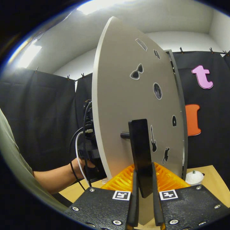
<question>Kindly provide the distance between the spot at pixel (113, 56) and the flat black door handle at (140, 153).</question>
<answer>The distance is about 16.5 centimetres.</answer>
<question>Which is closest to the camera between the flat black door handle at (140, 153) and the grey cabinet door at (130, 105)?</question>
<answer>The flat black door handle is closest.</answer>
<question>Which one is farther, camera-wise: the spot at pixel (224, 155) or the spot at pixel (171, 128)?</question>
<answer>It's the spot at pixel (224, 155).</answer>
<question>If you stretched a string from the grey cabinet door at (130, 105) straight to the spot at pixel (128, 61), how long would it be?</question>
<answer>Around 9.8 centimetres, point to point.</answer>
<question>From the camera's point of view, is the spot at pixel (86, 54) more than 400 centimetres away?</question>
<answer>No</answer>
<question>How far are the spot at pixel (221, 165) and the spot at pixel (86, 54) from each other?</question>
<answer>Looks like 261.6 centimetres.</answer>
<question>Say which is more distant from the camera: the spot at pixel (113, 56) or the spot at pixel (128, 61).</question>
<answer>The spot at pixel (128, 61) is further away.</answer>
